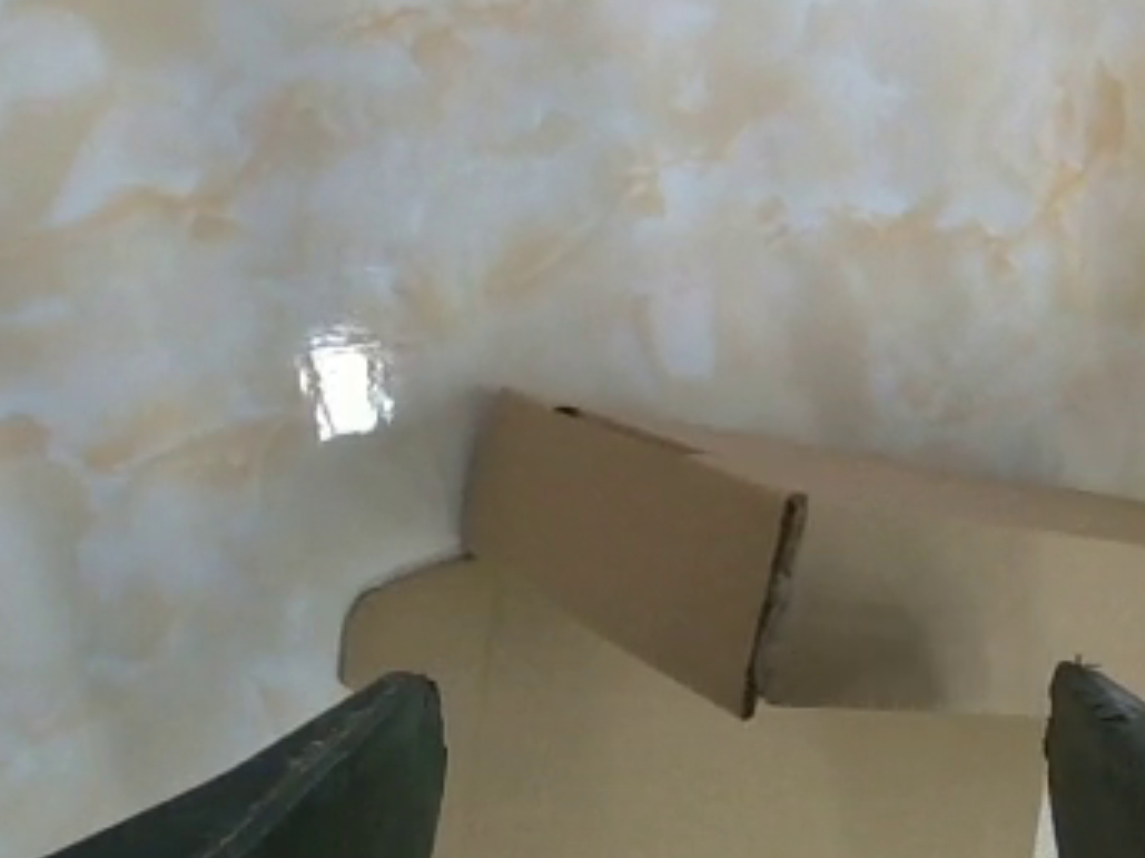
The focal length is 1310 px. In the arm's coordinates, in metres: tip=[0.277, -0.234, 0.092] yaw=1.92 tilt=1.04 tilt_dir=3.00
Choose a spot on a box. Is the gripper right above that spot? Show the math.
Box: at (739, 669)
Going straight down, the gripper lands at: (739, 704)
Error right in the picture ≈ -0.002 m
Error up in the picture ≈ 0.004 m
Picture right, in the arm's axes = (cos(yaw), sin(yaw)) = (cos(1.92), sin(1.92)) = (-0.342, 0.940)
Picture up, in the arm's axes = (-sin(yaw), cos(yaw)) = (-0.940, -0.342)
Move = error right · picture right + error up · picture up = -0.002 · (-0.342, 0.940) + 0.004 · (-0.940, -0.342) = (-0.003, -0.003) m
Goal = tip + move = (0.277, -0.234) + (-0.003, -0.003) = (0.274, -0.237) m
Length of the move = √((-0.003)² + (-0.003)²) = 0.004 m
Lined up (within 0.02 m)? 0.004 < 0.02, so yes
